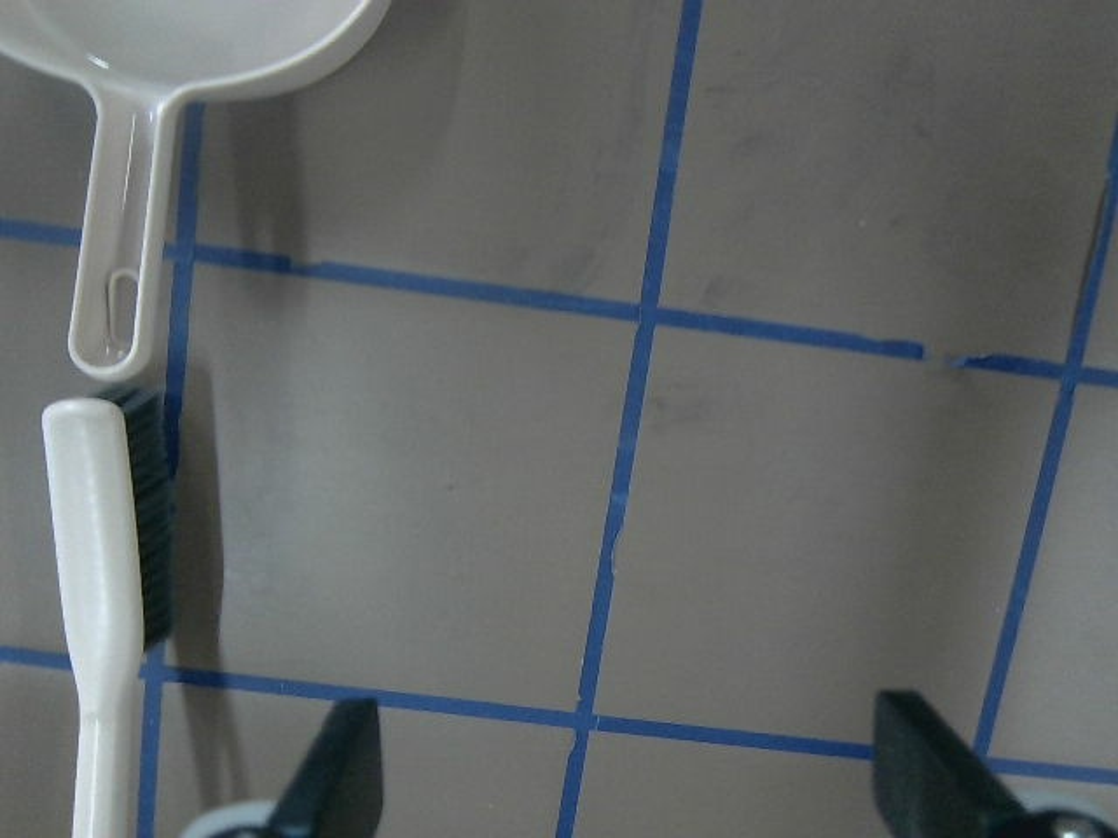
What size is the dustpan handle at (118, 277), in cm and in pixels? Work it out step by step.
Real size ≈ 13.2 cm
Endpoints: (109, 380), (135, 98)
Apparent size = √((135 − 109)² + (380 − 98)²) = 283 px
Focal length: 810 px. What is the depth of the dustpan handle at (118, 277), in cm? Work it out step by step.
Distance from the camera = focal length × real size / apparent size = 810 × 13.2 / 283 = 37.8 cm
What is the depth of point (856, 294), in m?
0.432
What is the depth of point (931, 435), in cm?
44.6
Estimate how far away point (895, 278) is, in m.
0.431
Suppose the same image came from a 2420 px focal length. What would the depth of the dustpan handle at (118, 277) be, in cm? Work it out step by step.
Distance from the camera = focal length × real size / apparent size = 2420 × 13.2 / 283 = 112.9 cm
